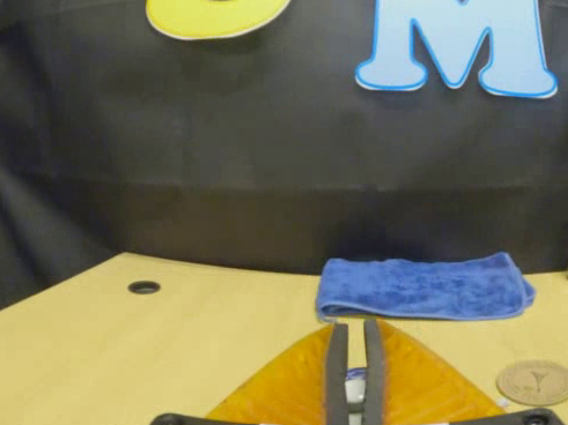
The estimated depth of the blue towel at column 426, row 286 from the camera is 57 cm.
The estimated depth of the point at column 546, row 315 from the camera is 46 cm.
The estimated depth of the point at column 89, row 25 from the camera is 62 cm.
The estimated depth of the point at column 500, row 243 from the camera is 62 cm.
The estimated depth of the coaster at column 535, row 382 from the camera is 31 cm.
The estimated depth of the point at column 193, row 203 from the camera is 70 cm.
